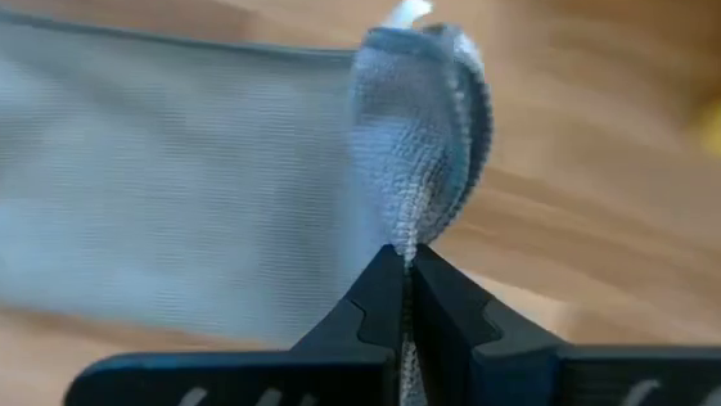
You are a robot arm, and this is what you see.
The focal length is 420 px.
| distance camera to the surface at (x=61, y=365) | 225 mm |
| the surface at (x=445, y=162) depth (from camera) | 110 mm |
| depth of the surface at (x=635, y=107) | 198 mm |
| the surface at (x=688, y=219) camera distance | 203 mm |
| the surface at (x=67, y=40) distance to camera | 206 mm |
